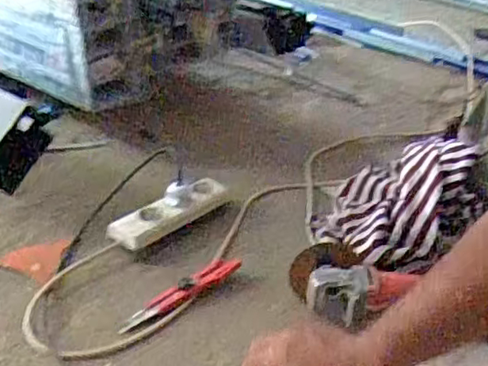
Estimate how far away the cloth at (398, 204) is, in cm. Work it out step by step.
Edge pixels: (312, 219), (477, 219)
True size ≈ 24.5 cm
Size in pixels = 477 - 312 = 165 px
Focal length ≈ 610 px
Depth = focal length * true size / size in pixels = 610 * 24.5 / 165 = 90.6 cm
